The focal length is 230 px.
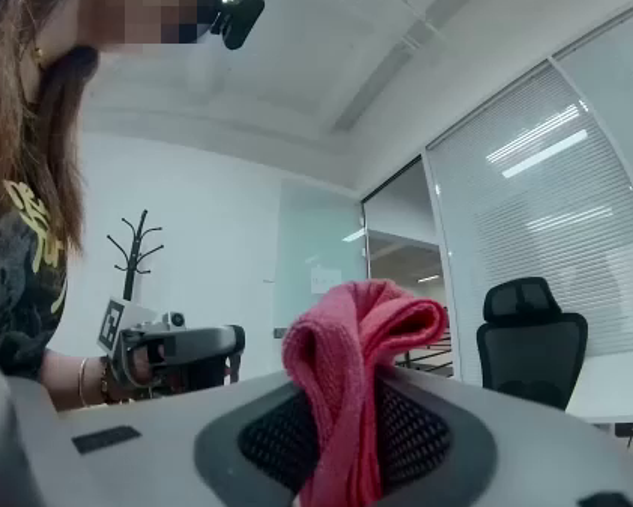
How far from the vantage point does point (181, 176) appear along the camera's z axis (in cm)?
172.5

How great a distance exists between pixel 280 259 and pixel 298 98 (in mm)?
1786

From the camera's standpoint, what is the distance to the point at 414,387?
7.1cm

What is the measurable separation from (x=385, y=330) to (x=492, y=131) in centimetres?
159.0

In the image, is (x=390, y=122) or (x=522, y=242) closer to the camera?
(x=522, y=242)

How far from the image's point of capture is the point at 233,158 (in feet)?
6.468

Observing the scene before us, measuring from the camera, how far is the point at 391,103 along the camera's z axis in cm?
195.8

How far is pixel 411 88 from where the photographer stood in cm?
170.0

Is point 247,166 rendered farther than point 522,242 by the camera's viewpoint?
Yes

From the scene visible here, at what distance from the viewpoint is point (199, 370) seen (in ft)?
0.638

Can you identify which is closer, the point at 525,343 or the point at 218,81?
the point at 525,343

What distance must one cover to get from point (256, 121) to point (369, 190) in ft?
4.597

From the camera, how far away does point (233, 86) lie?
6.771 feet

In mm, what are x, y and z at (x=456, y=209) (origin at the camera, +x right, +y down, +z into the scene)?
(882, -284, 1258)

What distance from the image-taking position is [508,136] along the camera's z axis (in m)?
0.927

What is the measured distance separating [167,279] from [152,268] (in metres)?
0.134

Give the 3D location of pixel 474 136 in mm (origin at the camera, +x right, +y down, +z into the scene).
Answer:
(991, -772, 1145)
